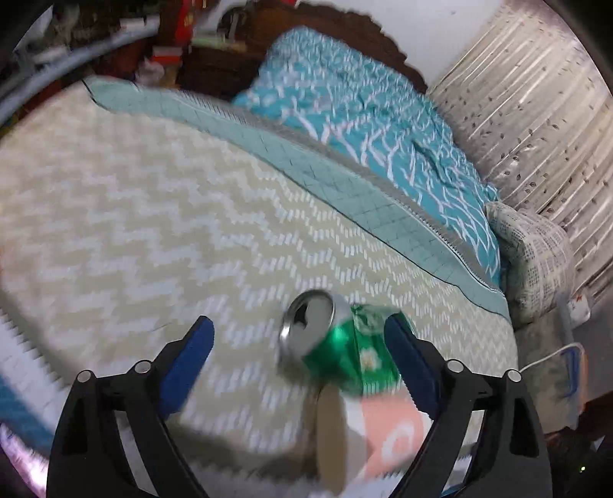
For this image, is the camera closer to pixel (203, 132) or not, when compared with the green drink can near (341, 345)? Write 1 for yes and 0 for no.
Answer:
0
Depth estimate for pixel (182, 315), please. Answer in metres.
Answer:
Roughly 0.143 metres
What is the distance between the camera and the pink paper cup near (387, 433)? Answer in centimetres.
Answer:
Roughly 11.9 centimetres
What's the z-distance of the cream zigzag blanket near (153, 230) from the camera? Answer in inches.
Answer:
Roughly 6.7 inches
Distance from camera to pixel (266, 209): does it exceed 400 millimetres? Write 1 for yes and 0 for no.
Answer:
0
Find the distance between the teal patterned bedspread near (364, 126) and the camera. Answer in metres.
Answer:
Roughly 0.654 metres
